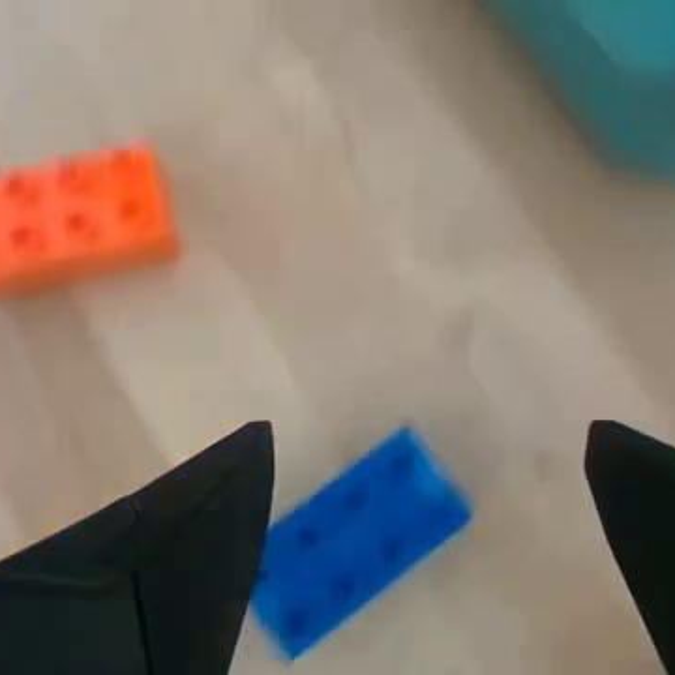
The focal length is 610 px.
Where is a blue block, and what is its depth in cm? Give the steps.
Position in the image: (355, 540)
Endpoints: (254, 614), (442, 471)
Size in pixels = sqrt((442 - 254)**2 + (614 - 471)**2) = 236 px
True size ~ 6.2 cm
Depth = focal length * true size / size in pixels = 610 * 6.2 / 236 = 16.0 cm
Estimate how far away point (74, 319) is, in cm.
19.2
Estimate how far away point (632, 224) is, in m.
0.20
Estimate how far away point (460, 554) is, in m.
0.18
